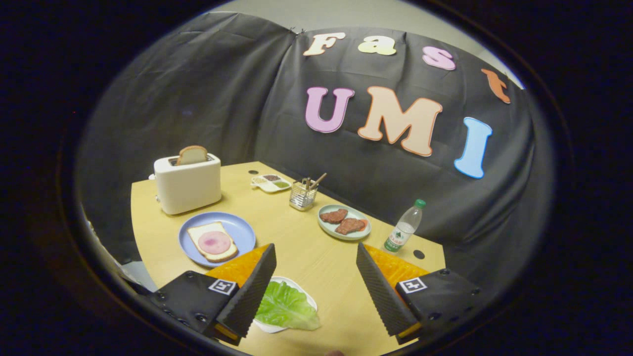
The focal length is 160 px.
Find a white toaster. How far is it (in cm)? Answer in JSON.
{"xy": [187, 187], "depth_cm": 34.9}
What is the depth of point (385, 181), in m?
0.698
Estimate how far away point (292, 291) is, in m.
0.272
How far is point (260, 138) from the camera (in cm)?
102.4
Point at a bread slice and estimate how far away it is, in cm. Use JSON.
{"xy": [193, 154], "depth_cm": 35.0}
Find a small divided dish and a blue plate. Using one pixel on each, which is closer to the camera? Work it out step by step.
Small divided dish: pixel (270, 183), depth ≈ 73.2 cm
Blue plate: pixel (243, 230), depth ≈ 40.1 cm
Comparison: 40.1 < 73.2
Answer: blue plate
